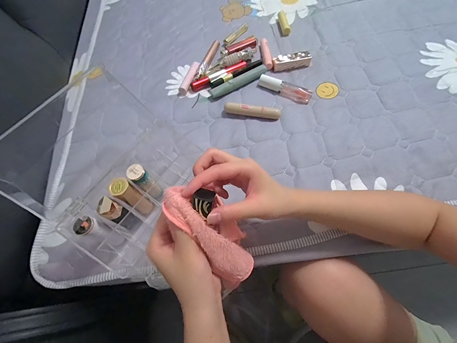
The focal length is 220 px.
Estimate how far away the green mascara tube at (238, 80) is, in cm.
43.7
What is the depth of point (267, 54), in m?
0.47
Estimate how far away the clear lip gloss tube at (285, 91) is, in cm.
43.5
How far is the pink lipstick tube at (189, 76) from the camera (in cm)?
45.0
